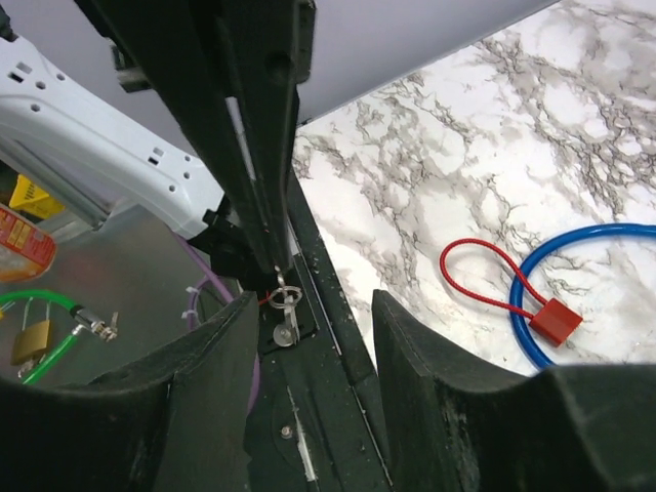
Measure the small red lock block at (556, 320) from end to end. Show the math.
Real size ≈ 3.4 cm
Edges: (542, 336), (567, 308)
Size in the image = √((567 - 542)² + (336 - 308)²) = 38 px
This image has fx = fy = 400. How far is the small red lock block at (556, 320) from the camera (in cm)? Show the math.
Depth = focal length · real size / size in the image = 400 · 3.4 / 38 = 35.8 cm
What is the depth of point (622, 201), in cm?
41.5
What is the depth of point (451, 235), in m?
0.455
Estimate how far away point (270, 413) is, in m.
0.407
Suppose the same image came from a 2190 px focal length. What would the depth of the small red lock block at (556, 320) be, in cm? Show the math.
Depth = focal length · real size / size in the image = 2190 · 3.4 / 38 = 195.9 cm
